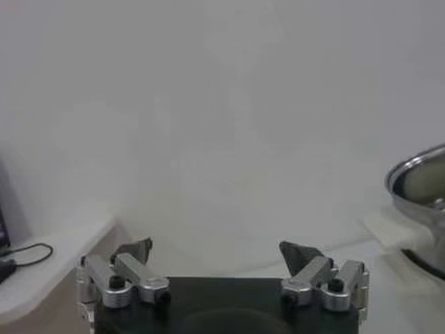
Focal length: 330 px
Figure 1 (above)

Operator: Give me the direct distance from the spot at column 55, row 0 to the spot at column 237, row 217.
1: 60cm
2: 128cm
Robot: 1
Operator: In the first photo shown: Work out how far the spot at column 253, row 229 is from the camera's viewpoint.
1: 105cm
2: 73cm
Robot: 2
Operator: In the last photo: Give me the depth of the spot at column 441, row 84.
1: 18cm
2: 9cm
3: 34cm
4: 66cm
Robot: 4
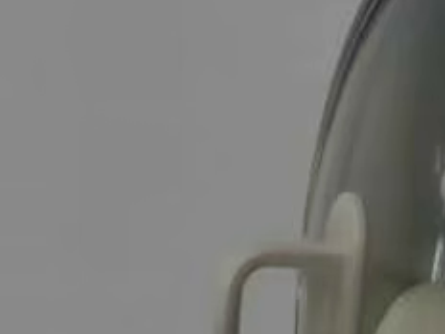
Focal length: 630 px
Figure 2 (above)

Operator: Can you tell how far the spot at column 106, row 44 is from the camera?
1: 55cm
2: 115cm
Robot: 1
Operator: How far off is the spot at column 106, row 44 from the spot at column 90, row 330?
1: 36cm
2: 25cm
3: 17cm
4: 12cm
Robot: 2
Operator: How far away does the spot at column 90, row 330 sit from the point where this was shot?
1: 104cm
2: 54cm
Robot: 2
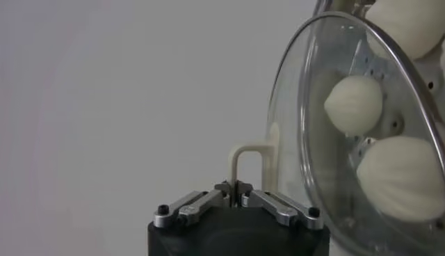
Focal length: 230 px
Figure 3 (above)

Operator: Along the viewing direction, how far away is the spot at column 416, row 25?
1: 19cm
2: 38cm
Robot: 1
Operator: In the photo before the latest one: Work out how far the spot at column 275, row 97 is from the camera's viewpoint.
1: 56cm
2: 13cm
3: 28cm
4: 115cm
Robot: 1
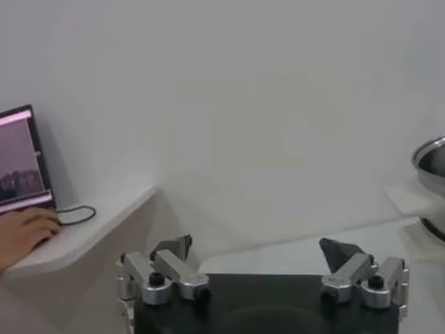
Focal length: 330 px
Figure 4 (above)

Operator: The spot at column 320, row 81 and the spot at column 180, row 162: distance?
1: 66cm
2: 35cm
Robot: 2
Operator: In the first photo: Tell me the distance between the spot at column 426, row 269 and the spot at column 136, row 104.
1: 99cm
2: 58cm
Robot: 2
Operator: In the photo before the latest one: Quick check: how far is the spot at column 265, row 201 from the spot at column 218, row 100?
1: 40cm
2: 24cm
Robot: 1
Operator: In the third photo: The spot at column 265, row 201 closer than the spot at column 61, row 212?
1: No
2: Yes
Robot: 2
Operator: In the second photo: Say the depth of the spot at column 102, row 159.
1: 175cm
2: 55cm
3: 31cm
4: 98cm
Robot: 2
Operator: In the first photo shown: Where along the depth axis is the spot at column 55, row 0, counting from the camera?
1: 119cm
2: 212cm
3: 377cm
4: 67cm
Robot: 4
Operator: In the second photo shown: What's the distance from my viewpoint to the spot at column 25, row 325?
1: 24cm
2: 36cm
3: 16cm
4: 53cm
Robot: 4
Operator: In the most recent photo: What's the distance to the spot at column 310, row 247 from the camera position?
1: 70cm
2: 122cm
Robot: 1
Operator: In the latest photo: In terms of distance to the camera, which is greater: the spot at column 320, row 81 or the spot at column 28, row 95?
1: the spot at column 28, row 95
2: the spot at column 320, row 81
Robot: 1
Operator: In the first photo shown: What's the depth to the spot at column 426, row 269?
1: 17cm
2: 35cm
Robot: 2
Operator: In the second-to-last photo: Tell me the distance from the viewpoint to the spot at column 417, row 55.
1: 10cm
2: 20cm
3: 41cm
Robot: 2
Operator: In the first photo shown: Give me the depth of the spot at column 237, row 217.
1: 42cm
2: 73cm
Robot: 2
